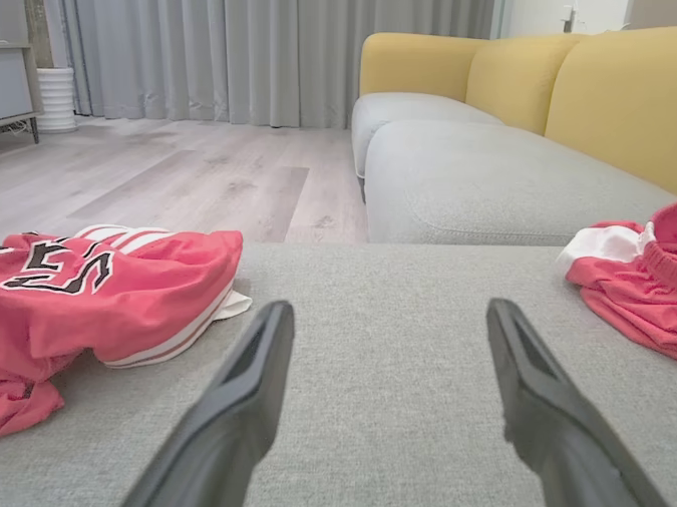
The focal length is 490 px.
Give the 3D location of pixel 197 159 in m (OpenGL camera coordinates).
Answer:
(-0.706, 0.471, -2.574)

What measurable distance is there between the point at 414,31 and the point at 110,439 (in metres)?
3.735

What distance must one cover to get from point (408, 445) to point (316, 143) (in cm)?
299.4

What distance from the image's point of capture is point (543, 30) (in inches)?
98.83

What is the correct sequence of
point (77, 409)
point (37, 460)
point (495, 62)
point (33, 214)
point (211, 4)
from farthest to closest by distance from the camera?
point (211, 4), point (495, 62), point (33, 214), point (77, 409), point (37, 460)

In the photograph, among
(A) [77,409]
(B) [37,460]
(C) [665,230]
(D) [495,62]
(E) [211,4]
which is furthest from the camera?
(E) [211,4]

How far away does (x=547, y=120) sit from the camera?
5.633ft

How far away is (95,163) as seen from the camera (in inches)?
94.21

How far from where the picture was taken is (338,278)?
0.412 meters

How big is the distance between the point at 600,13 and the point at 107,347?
89.18 inches

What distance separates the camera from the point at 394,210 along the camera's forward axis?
2.812ft

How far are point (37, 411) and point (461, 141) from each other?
1.073 metres

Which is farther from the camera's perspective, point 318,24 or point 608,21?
point 318,24

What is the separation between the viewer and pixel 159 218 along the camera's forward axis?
170.0cm

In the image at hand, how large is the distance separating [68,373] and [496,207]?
60.2 centimetres

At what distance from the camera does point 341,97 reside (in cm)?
368.6

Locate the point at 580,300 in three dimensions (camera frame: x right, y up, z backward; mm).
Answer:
(191, -37, -370)

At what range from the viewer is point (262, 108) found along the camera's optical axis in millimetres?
3705

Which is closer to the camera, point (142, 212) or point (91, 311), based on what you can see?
point (91, 311)

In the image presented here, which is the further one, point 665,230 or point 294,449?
point 665,230

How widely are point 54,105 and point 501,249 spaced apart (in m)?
3.189

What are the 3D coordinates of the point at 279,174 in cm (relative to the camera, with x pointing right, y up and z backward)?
(-26.8, 36.3, -232.8)

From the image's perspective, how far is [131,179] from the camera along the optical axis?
7.058ft
